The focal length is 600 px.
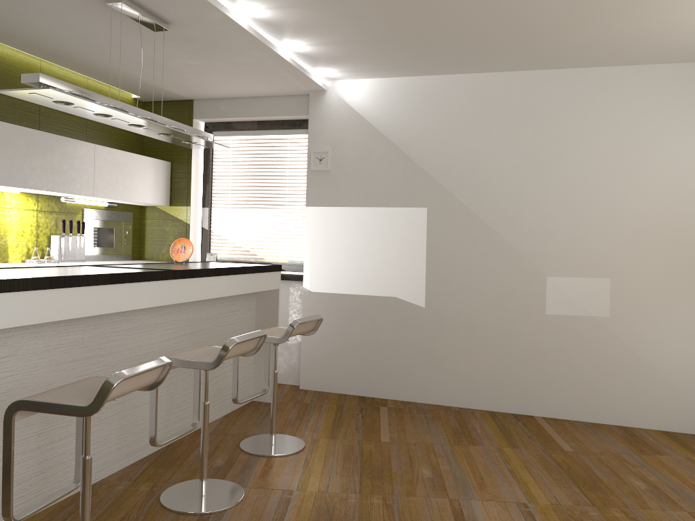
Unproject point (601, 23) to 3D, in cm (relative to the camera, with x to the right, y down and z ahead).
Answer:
(158, -148, 375)

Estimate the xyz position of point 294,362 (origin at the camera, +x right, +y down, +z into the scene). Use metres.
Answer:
(-0.49, 0.94, 5.56)

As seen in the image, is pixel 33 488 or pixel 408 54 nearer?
pixel 33 488

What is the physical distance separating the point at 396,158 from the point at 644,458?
9.52ft

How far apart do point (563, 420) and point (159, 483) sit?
10.1 ft

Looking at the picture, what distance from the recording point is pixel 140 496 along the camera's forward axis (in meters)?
3.05

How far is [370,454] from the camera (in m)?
3.80

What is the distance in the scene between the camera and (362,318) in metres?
5.24

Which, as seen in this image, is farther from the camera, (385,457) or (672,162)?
(672,162)

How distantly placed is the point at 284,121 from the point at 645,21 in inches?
125

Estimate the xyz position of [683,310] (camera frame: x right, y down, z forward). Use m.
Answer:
(2.50, 0.37, 4.48)

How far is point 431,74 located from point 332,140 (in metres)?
1.01

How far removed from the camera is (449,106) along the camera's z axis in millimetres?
4982

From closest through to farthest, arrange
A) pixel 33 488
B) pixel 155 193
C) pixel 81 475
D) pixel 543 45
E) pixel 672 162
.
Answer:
pixel 81 475, pixel 33 488, pixel 543 45, pixel 672 162, pixel 155 193

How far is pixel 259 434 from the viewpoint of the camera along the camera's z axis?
4.11 metres

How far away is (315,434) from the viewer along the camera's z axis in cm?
415

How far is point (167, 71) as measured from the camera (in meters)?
4.88

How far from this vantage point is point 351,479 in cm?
337

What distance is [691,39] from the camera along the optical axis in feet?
13.1

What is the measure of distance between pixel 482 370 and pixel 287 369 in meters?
1.79

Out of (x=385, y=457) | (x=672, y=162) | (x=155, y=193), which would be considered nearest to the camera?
(x=385, y=457)

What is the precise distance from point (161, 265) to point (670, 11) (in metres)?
3.54
